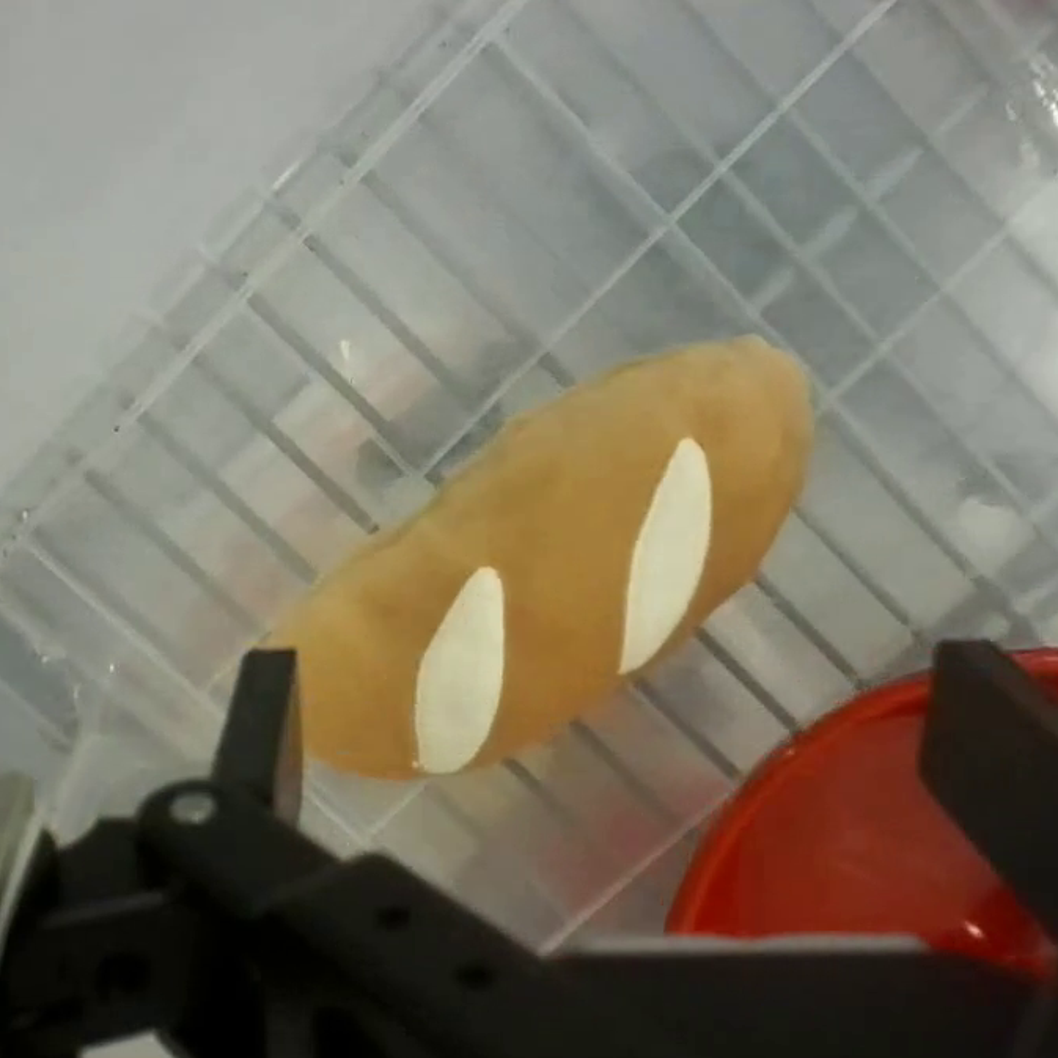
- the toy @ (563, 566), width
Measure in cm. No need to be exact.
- 6 cm
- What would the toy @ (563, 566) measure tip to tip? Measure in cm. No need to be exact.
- 14 cm
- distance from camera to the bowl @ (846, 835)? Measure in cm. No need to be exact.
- 30 cm
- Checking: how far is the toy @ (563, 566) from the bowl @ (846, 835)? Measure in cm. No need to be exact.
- 12 cm
